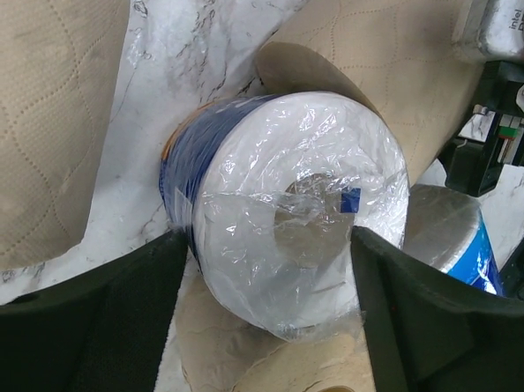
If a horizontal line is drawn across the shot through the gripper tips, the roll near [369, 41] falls above it.
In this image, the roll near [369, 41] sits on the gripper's right.
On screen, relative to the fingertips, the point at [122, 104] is higher.
